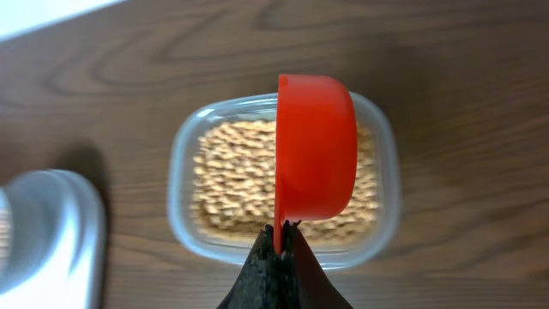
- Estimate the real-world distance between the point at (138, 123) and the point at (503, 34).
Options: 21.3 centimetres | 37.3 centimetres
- 37.3 centimetres
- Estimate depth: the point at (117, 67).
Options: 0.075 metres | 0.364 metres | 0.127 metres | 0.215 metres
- 0.364 metres
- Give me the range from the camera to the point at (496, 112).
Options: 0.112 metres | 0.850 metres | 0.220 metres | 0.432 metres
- 0.220 metres
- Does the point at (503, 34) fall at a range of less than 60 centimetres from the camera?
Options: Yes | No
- Yes
